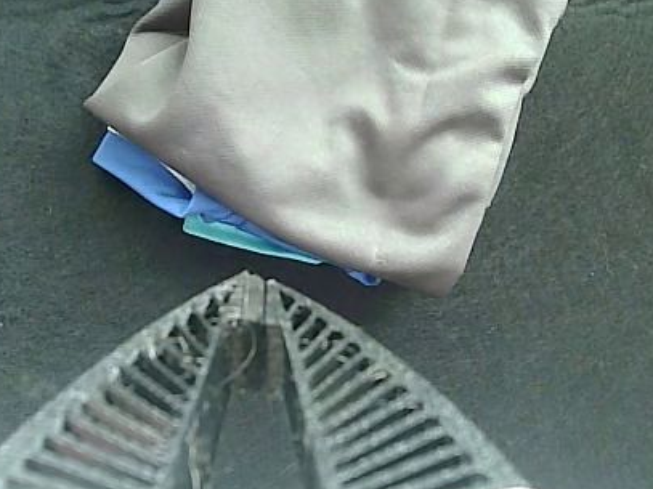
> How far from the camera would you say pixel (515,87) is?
299mm
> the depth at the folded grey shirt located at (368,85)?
295mm
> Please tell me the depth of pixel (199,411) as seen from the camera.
96mm
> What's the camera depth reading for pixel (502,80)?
297mm
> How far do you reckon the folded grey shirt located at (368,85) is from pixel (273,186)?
58mm
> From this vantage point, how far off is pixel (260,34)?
280mm
